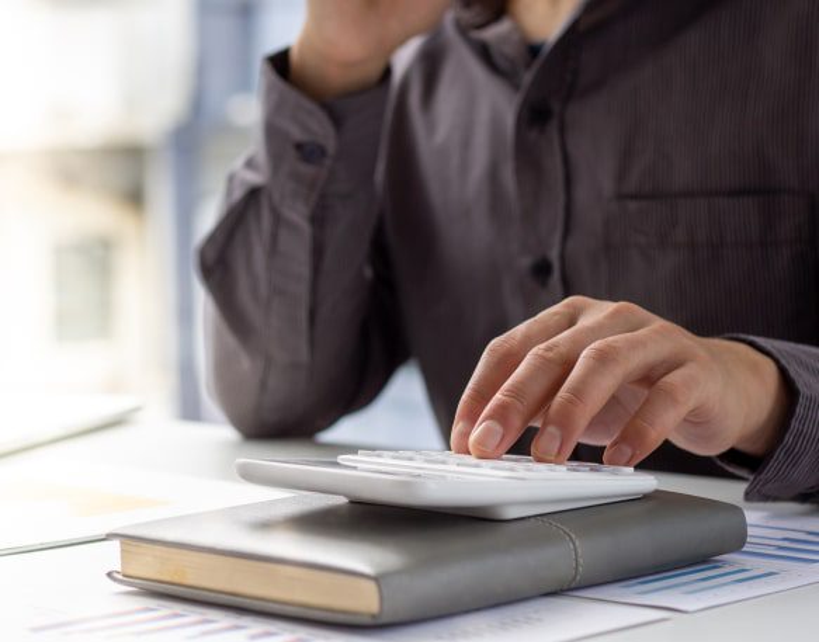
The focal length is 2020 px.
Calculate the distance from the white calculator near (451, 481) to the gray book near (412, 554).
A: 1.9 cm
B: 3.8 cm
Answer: B
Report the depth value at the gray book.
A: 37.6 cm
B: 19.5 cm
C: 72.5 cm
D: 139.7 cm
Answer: C
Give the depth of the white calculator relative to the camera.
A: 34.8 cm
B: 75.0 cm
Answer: B
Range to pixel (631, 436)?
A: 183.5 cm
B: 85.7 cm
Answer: B
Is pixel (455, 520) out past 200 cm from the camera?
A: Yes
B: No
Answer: B
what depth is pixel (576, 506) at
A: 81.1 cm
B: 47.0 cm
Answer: A
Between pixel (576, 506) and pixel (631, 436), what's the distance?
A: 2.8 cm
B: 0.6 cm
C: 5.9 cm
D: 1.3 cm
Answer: C
